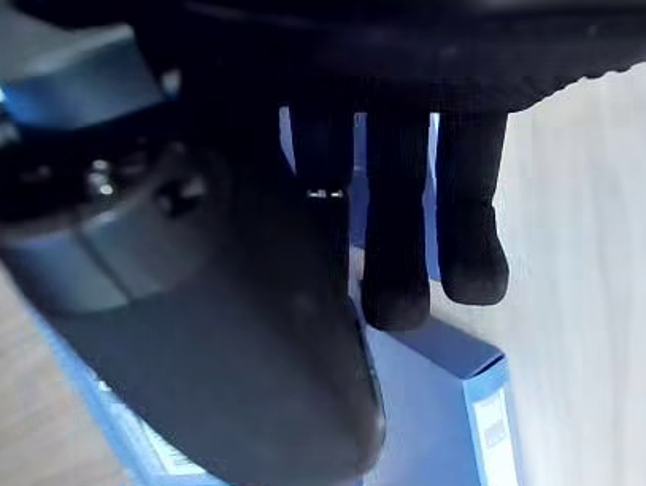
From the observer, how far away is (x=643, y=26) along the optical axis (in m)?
0.055

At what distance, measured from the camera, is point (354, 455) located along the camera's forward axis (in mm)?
76

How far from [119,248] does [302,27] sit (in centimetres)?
3.0

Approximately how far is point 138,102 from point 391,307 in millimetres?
91

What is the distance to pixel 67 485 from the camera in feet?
1.401

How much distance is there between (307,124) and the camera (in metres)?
0.110

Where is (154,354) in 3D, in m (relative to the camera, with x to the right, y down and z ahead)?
(-0.018, 0.012, 0.056)

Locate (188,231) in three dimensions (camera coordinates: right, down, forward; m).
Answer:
(-0.013, -0.001, 0.049)

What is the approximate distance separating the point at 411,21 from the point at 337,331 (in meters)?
0.042

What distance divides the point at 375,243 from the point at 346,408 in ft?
0.216

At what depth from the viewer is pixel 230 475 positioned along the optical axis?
0.074 m

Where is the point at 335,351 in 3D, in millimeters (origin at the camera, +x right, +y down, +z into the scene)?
(2, 15, 68)

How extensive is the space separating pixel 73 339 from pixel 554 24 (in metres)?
0.065

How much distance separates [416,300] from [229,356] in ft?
0.253

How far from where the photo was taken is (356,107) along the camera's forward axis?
0.080 m

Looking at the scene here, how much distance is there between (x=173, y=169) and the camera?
0.153 ft

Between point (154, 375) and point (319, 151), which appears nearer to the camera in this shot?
point (154, 375)

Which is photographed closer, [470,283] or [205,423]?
[205,423]

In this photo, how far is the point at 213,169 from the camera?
0.050 metres

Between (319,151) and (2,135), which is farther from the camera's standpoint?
(319,151)

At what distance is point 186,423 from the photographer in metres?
0.063
